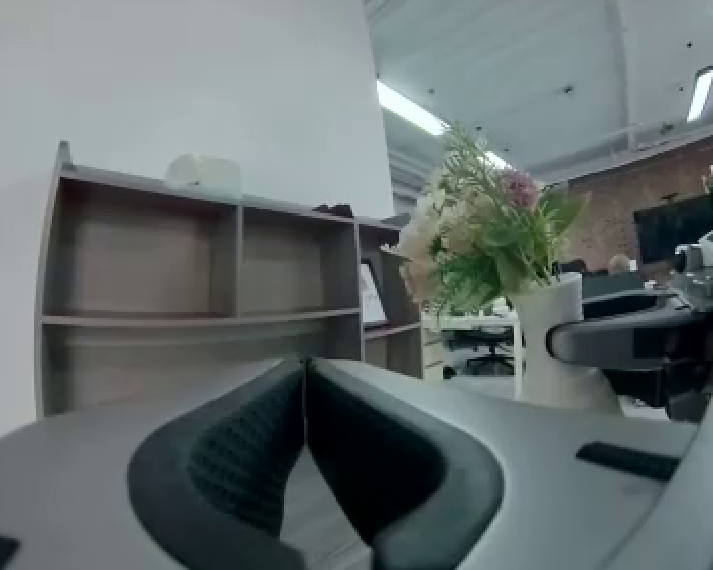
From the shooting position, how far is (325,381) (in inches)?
4.09

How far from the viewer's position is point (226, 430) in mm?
75

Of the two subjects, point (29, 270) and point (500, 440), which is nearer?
point (500, 440)

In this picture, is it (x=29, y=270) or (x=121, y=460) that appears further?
(x=29, y=270)

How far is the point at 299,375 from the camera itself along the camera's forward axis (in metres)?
0.108

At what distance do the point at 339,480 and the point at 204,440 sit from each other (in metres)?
0.053

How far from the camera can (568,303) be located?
208 mm

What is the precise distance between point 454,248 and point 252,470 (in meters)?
0.206

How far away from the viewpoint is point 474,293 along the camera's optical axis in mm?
239

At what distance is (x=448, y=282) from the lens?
0.242 metres

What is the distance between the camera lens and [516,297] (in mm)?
226

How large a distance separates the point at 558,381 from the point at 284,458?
0.207m

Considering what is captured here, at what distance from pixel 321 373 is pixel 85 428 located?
0.235 feet

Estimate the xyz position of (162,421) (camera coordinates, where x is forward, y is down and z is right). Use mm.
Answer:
(69, 38, -48)

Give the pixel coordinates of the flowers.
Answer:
[486,230]

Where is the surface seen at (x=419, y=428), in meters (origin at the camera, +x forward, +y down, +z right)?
(0.076, 0.036, 0.016)

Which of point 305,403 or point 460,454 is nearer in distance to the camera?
point 460,454

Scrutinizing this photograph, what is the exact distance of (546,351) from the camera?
21.6cm
